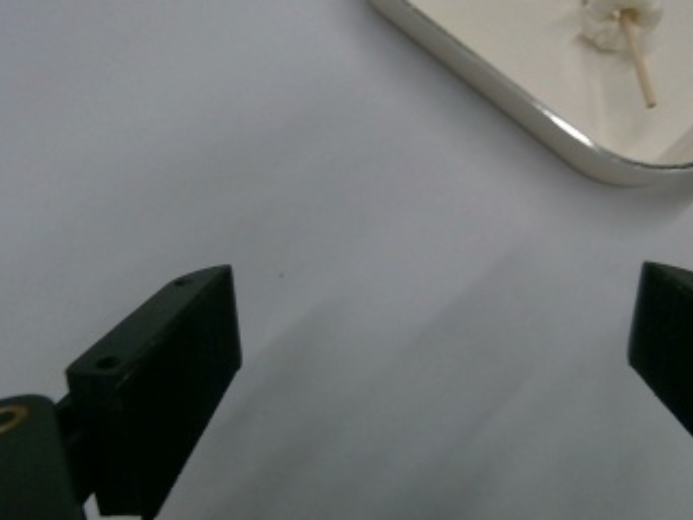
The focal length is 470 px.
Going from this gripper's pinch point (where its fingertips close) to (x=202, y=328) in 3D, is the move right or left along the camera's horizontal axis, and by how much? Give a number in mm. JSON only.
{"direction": "left", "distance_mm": 43}

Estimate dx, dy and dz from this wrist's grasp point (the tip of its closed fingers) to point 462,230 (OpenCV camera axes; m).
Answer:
(0.015, -0.016, 0.025)

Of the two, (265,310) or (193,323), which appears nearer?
(193,323)

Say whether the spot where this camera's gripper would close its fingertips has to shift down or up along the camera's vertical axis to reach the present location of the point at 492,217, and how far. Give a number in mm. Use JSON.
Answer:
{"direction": "up", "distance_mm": 20}

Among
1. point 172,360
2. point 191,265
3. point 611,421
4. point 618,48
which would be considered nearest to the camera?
point 172,360

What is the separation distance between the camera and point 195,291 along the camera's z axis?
81 mm

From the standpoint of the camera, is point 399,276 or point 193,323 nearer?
point 193,323

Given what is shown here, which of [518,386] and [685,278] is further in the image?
[518,386]

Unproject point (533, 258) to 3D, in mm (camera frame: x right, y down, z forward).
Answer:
(54, 0, 132)

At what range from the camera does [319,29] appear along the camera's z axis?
175 mm

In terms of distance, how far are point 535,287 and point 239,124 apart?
10.6 centimetres

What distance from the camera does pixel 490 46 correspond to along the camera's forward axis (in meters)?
0.167

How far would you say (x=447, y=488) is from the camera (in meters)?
0.108

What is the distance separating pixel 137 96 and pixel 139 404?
0.427 ft

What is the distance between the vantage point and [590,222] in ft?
0.450

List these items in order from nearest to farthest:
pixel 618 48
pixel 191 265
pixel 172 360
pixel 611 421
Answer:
pixel 172 360 → pixel 611 421 → pixel 191 265 → pixel 618 48

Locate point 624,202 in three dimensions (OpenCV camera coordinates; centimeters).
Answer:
(8.7, -1.8, 14.0)

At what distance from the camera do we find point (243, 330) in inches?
4.99

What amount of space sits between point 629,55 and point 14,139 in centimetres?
21.1

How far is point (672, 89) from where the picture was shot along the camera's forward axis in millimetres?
156

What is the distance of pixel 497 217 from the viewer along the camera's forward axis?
0.139 m

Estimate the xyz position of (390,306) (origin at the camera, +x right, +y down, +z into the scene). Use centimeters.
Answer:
(1.2, 1.3, 12.8)

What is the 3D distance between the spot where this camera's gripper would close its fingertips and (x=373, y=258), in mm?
26

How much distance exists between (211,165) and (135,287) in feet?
0.142

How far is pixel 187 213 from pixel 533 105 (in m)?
0.107

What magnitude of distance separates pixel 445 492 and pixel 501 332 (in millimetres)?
43

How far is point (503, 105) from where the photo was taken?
0.149 meters
